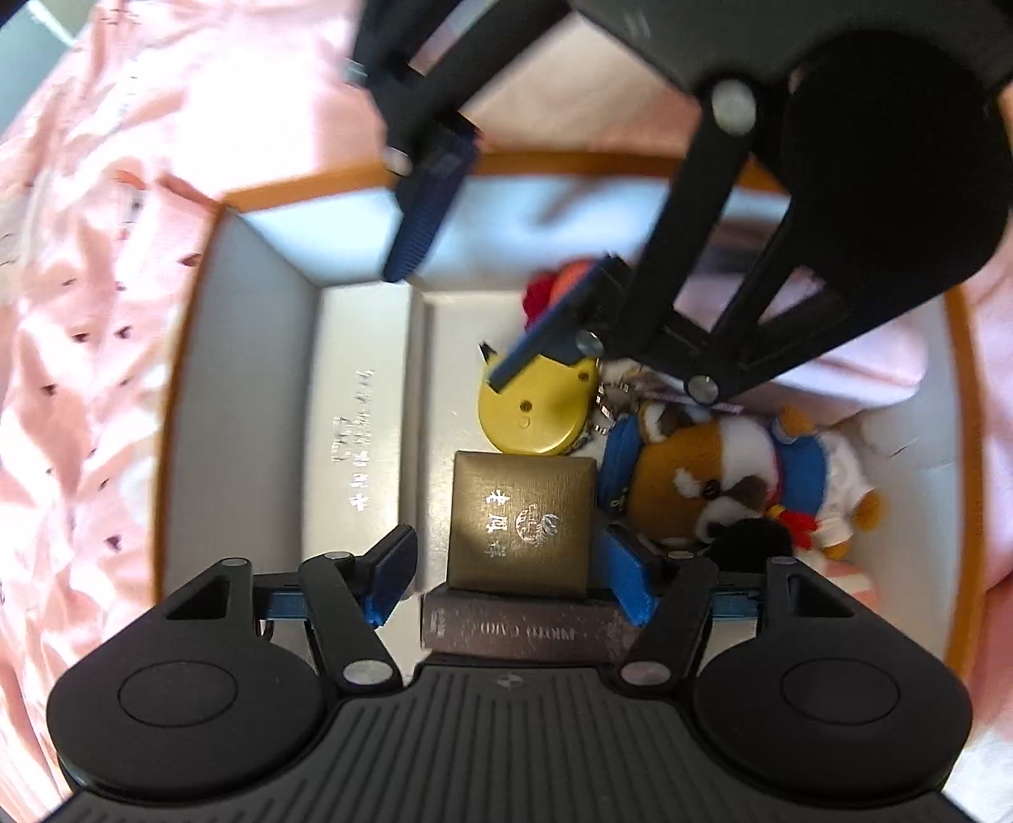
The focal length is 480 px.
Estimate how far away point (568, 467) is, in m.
0.139
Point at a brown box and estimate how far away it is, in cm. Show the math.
Pixel: (518, 513)
Edge pixels: (451, 519), (590, 529)
Apparent size = √((590 − 451)² + (529 − 519)²) = 139 px
True size ≈ 4.2 cm
Depth = focal length × true size ÷ apparent size = 480 × 4.2 ÷ 139 = 14.5 cm
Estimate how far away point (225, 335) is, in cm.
16.6
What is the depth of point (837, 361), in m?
0.130
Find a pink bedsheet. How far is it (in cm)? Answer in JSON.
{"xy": [177, 104], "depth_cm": 20.7}
